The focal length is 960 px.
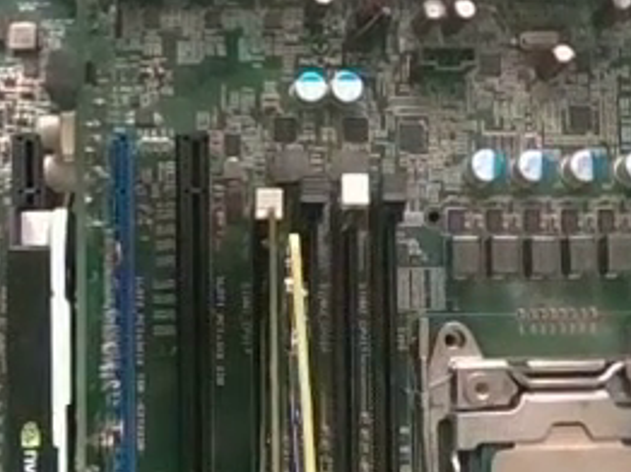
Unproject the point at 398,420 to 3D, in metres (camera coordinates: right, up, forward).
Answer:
(0.021, -0.048, 0.250)

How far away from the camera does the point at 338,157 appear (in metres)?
0.250

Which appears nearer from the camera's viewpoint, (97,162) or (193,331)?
(97,162)

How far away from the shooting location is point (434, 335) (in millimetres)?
253

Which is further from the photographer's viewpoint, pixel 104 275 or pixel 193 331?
pixel 193 331

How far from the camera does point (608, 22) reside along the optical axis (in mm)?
263

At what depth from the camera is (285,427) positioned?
240 millimetres

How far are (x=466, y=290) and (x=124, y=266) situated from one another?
0.089 metres

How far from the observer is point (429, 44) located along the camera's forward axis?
0.846ft

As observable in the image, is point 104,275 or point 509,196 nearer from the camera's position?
point 104,275

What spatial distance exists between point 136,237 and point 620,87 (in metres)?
0.136

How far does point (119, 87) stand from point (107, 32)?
4.0 centimetres

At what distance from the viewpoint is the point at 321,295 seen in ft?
0.805

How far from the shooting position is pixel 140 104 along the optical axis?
0.248 metres

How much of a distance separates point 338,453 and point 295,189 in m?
0.069

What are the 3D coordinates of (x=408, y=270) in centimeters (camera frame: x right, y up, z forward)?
(2.4, -0.9, 25.3)

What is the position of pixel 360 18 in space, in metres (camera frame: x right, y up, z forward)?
(0.011, 0.055, 0.242)

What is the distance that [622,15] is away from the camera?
25.8cm

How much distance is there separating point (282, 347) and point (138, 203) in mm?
53

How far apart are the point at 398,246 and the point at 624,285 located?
2.45 inches

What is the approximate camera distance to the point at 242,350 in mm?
246
